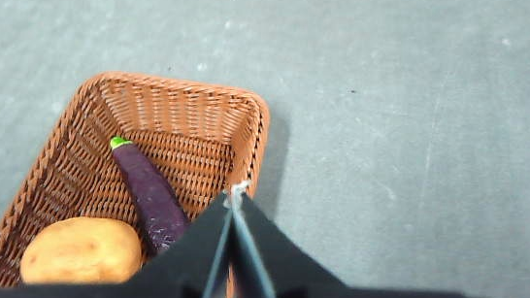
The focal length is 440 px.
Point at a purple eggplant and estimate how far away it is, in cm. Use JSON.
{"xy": [149, 193], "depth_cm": 37.5}
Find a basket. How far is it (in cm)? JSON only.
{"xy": [182, 113], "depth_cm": 44.7}
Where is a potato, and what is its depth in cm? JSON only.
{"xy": [82, 249], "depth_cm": 32.4}
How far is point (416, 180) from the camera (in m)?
0.44
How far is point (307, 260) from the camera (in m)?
0.09
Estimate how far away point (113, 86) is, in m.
0.44
